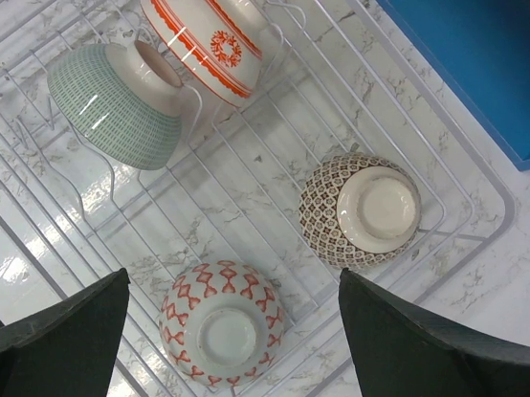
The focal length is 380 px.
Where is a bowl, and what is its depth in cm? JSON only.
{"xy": [221, 322], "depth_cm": 29.6}
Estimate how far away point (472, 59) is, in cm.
38.6
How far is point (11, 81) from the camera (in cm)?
37.0
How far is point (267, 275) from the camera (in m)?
0.38
